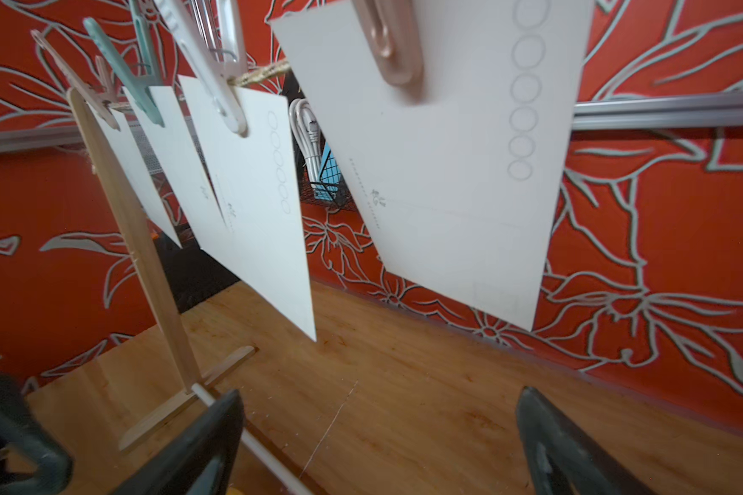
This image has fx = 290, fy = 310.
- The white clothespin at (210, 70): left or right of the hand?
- left
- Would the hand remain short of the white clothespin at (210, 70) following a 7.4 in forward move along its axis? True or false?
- false
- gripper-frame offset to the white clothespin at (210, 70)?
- 3.1 in to the left, 3.7 in up, 3.4 in forward
